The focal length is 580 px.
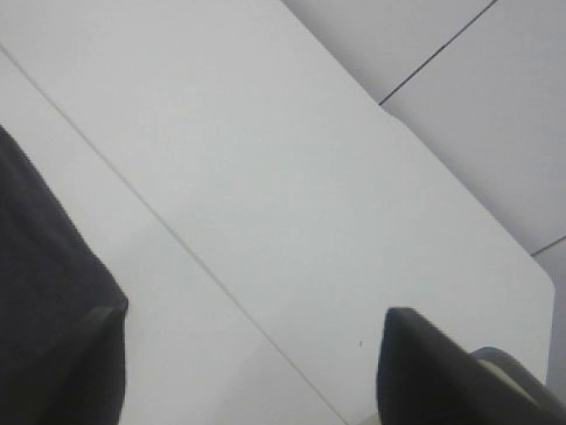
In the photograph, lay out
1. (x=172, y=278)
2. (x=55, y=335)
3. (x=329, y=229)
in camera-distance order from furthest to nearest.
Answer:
1. (x=329, y=229)
2. (x=172, y=278)
3. (x=55, y=335)

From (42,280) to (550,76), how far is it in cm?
64.6

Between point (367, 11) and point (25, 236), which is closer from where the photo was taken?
point (25, 236)

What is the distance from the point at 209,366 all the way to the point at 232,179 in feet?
0.754

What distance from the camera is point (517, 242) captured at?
3.163ft

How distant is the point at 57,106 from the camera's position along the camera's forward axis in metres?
0.573

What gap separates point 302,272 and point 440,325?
210 mm

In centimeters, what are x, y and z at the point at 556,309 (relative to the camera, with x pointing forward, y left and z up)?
(93.3, -41.8, -14.9)

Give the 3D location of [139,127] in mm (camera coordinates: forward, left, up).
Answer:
(625, 156, 92)

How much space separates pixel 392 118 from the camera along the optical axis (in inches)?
37.95

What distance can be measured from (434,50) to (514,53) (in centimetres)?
10.4

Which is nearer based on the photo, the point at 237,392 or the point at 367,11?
the point at 237,392

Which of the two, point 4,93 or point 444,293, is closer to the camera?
point 4,93

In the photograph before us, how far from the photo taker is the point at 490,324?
2.705ft

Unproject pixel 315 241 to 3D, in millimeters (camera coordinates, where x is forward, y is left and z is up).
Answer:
(705, -39, -34)

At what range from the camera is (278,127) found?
2.564 ft

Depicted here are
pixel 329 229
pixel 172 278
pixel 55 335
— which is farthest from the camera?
pixel 329 229

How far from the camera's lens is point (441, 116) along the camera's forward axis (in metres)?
0.866

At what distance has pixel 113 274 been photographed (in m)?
0.514

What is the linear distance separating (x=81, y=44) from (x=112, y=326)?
0.601 m

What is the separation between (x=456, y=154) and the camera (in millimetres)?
889

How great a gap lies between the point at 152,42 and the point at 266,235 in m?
0.283

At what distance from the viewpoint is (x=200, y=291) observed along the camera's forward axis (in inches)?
22.23
